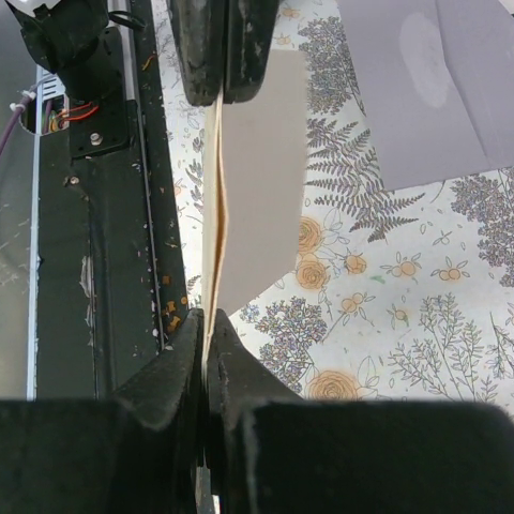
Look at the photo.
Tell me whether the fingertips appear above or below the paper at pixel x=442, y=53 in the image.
Below
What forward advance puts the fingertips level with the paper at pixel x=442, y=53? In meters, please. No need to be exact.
0.36 meters
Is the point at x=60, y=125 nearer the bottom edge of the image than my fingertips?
No
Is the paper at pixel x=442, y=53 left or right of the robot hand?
Right
